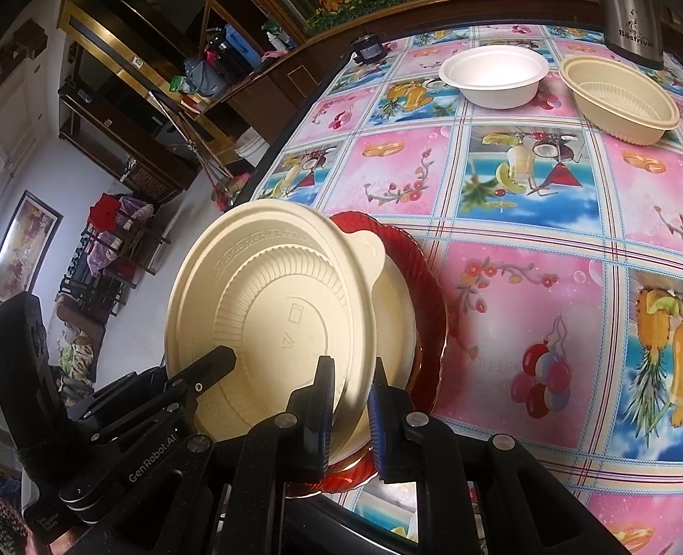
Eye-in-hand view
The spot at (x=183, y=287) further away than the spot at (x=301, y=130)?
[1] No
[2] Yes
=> 1
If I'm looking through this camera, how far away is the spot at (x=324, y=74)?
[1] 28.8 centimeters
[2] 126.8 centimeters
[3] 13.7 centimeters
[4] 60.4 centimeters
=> 2
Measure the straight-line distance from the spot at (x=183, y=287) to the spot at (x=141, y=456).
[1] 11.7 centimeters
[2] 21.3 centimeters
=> 1
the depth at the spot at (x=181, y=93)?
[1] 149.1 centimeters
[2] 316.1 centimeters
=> 1
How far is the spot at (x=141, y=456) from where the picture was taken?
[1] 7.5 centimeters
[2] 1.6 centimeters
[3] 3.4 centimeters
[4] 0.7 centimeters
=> 1
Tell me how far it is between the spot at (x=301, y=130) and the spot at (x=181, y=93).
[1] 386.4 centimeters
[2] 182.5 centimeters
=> 2
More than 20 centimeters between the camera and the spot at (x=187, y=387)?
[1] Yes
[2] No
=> 2
